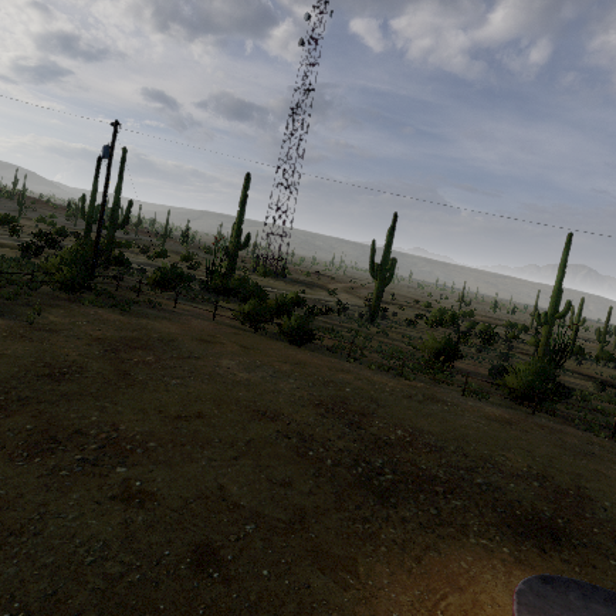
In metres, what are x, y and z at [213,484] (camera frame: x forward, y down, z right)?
(7.46, 2.86, -1.53)

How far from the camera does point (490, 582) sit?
6497mm

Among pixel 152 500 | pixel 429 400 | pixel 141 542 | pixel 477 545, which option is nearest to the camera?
pixel 141 542

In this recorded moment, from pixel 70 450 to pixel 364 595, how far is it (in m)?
5.20

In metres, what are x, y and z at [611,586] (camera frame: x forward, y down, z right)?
(6.97, 4.16, 4.52)

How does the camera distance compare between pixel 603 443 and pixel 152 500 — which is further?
pixel 603 443

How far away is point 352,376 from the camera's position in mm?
17502

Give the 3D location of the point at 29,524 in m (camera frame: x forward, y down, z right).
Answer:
(5.72, 2.68, -3.46)

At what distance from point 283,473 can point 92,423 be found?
3759 millimetres

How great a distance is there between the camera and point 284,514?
7.03 metres

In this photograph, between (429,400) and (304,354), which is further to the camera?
(304,354)

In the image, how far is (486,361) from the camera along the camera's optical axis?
106 ft

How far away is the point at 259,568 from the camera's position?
579 centimetres

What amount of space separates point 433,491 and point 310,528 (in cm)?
310

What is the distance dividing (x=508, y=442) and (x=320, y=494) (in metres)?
7.49

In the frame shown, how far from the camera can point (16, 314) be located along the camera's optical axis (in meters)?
15.7

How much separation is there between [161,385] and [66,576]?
672 centimetres

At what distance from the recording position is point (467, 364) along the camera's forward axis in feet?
95.3

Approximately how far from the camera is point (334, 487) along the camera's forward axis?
8.17 meters

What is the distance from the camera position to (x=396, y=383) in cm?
1780

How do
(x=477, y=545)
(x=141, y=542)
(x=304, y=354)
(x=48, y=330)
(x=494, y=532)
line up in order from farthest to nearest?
(x=304, y=354)
(x=48, y=330)
(x=494, y=532)
(x=477, y=545)
(x=141, y=542)

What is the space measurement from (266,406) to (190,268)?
4671 centimetres

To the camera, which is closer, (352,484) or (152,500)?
(152,500)
